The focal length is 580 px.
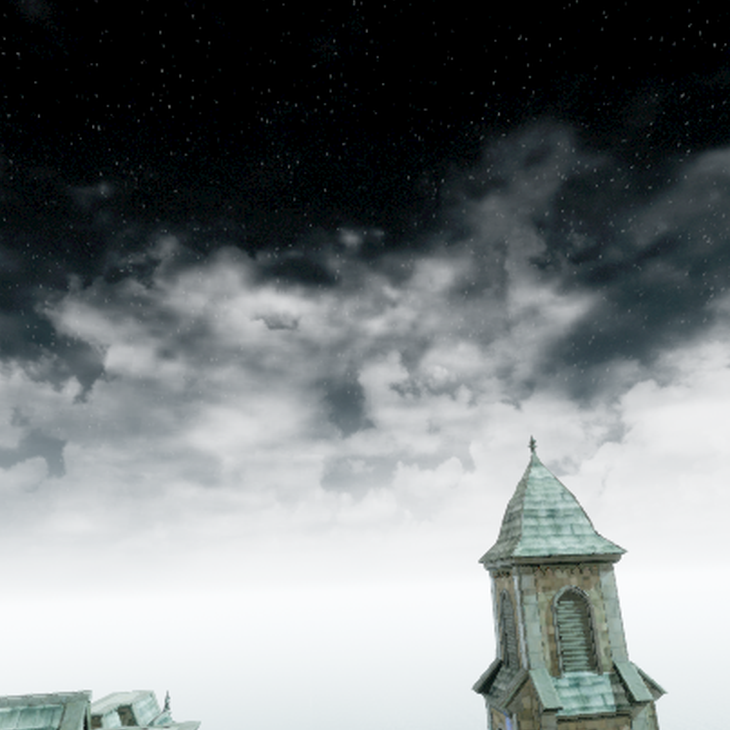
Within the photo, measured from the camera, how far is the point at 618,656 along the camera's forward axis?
25.8 metres

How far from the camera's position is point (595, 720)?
2399cm

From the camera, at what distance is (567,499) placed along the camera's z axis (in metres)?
29.4

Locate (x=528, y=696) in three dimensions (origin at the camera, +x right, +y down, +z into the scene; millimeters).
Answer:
(7478, 15403, 25005)

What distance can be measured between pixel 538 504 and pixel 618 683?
8585 mm

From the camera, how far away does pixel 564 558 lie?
2706 cm

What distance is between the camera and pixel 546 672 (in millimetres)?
25145

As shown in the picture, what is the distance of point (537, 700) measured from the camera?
79.4ft

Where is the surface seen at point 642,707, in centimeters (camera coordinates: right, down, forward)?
(1242, 1571, 2431)

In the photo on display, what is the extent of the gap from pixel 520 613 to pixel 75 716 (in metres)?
19.3

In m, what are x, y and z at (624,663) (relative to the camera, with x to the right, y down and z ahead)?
(12.19, 14.45, 25.60)

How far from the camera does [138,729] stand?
29248 millimetres

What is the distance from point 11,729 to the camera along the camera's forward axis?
23736 millimetres

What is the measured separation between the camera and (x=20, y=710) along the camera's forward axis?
2421cm
